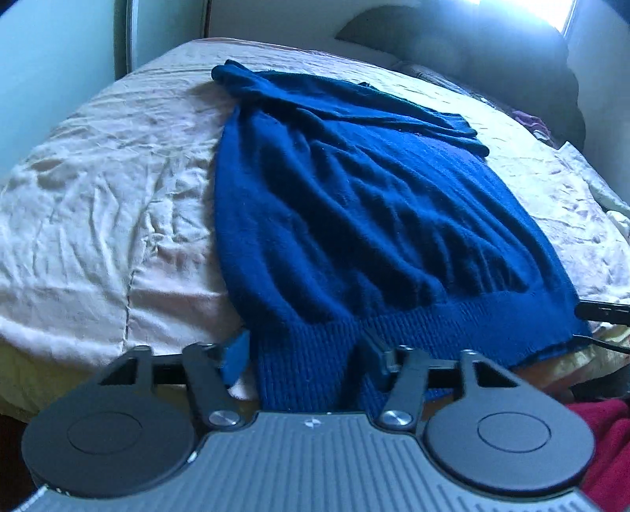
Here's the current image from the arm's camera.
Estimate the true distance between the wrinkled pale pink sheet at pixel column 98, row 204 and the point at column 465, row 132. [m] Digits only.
0.564
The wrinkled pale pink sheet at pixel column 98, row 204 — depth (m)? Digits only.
0.190
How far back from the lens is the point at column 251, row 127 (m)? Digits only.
0.286
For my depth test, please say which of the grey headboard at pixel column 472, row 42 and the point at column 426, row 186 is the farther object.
grey headboard at pixel column 472, row 42
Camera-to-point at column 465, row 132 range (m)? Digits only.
0.447
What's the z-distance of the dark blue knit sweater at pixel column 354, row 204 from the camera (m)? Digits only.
0.249
